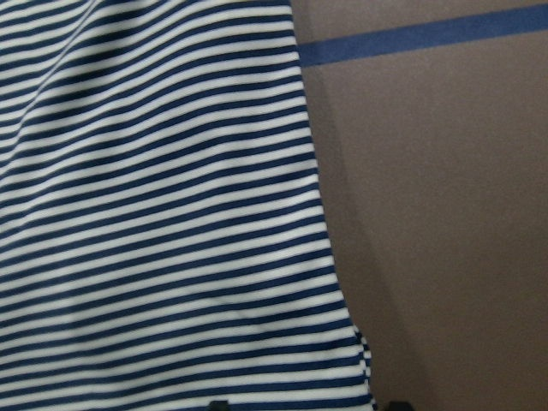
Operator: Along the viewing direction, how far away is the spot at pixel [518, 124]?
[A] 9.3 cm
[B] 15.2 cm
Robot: B
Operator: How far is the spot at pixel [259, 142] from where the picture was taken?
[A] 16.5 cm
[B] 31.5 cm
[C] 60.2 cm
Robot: A
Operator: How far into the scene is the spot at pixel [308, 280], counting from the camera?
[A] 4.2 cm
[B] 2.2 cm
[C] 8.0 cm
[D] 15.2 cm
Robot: D
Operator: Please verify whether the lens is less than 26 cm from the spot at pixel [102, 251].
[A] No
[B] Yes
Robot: B
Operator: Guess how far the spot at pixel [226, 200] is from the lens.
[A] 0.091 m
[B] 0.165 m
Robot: B
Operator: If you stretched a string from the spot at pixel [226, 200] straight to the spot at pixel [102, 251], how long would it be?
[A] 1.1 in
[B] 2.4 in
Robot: B
